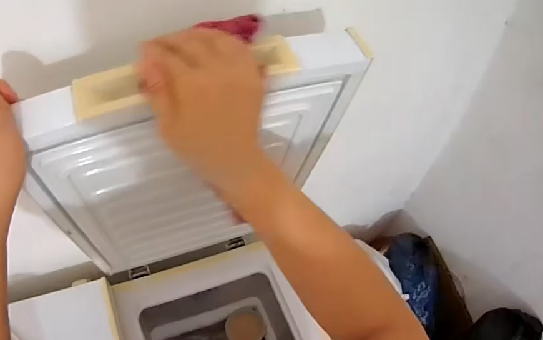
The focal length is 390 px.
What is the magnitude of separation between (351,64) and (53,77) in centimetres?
33.1

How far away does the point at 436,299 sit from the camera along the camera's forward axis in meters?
0.984

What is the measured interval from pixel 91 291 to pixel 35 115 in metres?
0.494

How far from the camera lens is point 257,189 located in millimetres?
307

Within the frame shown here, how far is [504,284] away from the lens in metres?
0.820

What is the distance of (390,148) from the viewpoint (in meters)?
1.119

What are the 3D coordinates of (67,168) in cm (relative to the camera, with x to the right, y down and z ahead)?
(-19.5, -0.4, 33.5)

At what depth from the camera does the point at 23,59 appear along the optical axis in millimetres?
361

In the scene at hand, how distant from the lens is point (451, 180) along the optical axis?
98.0cm

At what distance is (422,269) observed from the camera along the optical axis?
40.57 inches

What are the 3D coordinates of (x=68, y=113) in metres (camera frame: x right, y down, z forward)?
(-0.176, -0.053, 0.302)

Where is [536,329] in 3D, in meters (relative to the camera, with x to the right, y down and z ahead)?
(0.650, 0.352, 0.700)

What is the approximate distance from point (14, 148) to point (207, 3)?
249 mm

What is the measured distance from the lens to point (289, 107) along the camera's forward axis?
0.407 metres

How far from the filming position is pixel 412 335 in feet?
1.001
